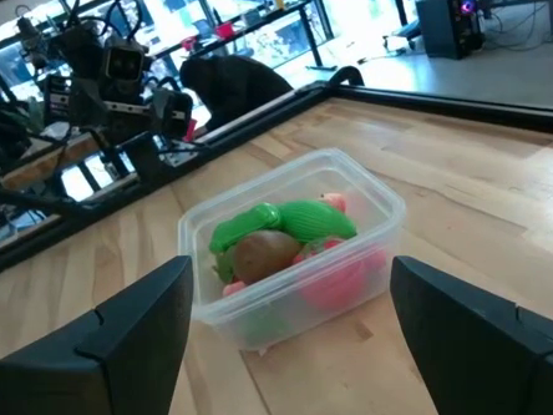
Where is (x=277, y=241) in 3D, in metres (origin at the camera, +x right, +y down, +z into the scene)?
(0.000, 0.026, 0.320)

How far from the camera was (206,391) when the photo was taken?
284mm

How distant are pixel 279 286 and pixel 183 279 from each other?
0.549ft

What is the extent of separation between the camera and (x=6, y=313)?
1.684 ft

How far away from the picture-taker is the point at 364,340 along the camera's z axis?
27.3 cm

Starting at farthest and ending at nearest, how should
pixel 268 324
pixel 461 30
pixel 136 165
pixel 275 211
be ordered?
pixel 461 30 > pixel 136 165 > pixel 275 211 > pixel 268 324

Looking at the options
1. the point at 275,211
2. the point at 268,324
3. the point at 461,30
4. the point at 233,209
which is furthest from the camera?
the point at 461,30

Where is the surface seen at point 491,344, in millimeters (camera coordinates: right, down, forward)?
(37, 23, 70)

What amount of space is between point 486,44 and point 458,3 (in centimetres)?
44.8

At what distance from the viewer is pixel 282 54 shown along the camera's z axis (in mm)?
3874

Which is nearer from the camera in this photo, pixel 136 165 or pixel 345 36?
pixel 136 165

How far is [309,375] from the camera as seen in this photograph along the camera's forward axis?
0.265m

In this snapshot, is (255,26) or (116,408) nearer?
(116,408)

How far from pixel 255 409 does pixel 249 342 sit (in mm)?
46

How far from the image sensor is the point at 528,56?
302.3 cm

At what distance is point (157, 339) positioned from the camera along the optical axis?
0.076m

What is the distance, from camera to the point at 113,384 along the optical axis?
6.0 cm

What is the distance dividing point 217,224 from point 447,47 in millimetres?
3910

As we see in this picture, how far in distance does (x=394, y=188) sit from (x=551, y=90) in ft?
8.684

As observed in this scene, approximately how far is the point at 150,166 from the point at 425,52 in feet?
12.691

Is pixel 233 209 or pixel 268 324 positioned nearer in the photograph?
pixel 268 324

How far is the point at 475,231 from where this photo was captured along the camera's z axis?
0.324 m

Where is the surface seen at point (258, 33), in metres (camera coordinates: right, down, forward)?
(-0.170, -1.614, 3.737)
